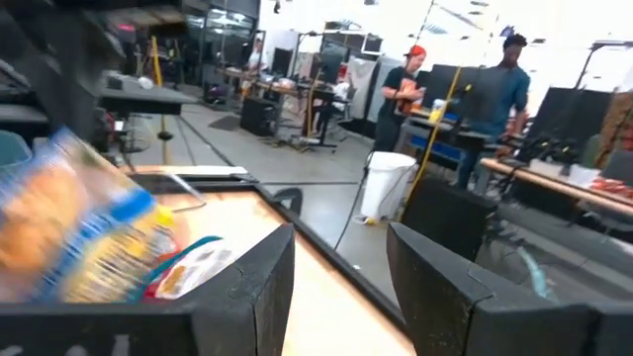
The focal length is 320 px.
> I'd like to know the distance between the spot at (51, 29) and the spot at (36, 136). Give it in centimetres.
About 81.5 centimetres, straight-line.
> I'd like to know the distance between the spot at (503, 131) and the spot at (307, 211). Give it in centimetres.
About 176.2 centimetres, straight-line.
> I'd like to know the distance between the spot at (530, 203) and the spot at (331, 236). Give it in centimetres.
About 163.0 centimetres, straight-line.
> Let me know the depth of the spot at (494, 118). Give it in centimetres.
256.2 centimetres.
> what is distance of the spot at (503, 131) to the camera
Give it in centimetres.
I'd say 263.1 centimetres.
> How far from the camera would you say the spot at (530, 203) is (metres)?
That's 2.543 metres.
